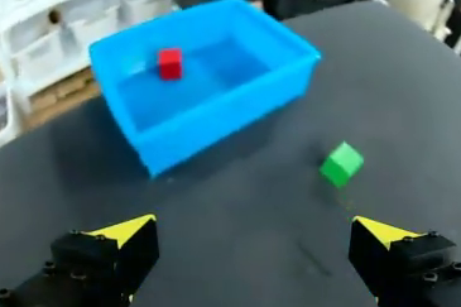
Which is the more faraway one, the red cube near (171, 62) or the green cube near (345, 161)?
The red cube.
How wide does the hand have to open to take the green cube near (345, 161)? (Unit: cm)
4.0cm.
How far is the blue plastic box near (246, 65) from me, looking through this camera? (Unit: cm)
37.4cm.
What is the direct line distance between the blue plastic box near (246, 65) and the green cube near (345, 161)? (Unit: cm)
19.6cm.
